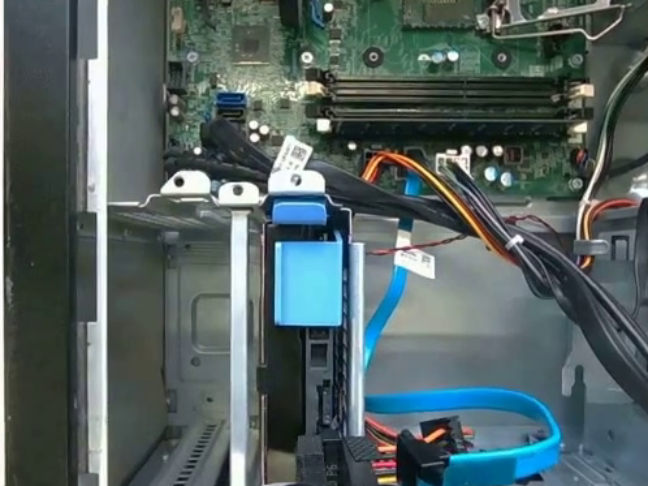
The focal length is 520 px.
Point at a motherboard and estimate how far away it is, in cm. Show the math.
Pixel: (357, 50)
Edge pixels: (169, 64), (586, 71)
Size in pixels = √((586 − 169)² + (71 − 64)²) = 417 px
Real size ≈ 24.2 cm
Distance = focal length × real size / size in pixels = 520 × 24.2 / 417 = 30.2 cm
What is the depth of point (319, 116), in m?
0.283
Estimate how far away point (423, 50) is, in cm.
30.0
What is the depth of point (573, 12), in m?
0.279
